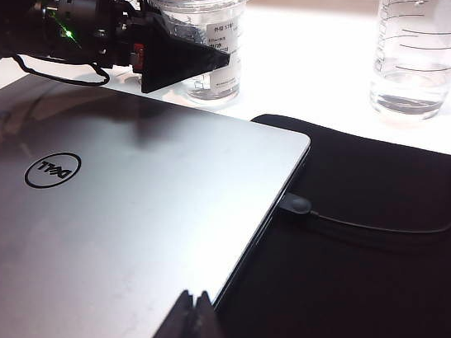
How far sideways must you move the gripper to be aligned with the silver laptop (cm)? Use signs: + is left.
+7.2
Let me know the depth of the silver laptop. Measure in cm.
24.5
